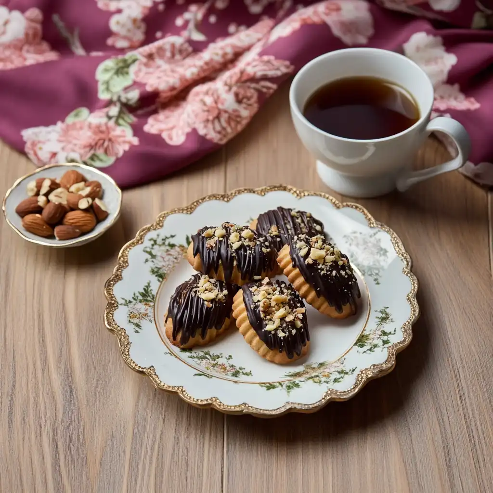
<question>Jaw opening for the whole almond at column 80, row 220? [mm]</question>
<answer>About 13 millimeters across.</answer>
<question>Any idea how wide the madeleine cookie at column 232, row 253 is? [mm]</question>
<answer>Maybe 36 millimeters.</answer>
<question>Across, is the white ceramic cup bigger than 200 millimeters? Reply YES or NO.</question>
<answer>NO</answer>
